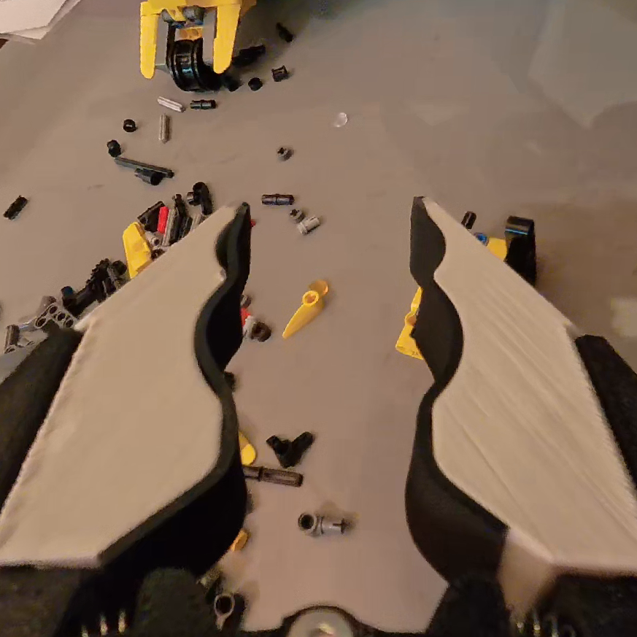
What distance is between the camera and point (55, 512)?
0.230ft

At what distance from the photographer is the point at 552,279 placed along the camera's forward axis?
0.23 meters

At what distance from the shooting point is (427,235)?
0.412ft

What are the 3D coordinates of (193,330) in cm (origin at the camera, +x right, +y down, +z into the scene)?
(-2.0, 0.1, 9.5)

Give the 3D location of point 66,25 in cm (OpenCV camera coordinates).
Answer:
(-20.5, -24.3, 46.5)

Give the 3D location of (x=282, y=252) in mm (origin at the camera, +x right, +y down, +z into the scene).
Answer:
(-17, -33, 278)

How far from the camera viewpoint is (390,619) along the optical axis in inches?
7.57

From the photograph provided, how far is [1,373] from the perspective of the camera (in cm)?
27.3

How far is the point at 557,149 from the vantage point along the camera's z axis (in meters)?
0.25

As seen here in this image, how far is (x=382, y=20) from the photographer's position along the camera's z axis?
0.34 meters

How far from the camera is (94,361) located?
9.0cm

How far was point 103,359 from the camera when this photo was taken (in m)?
0.09
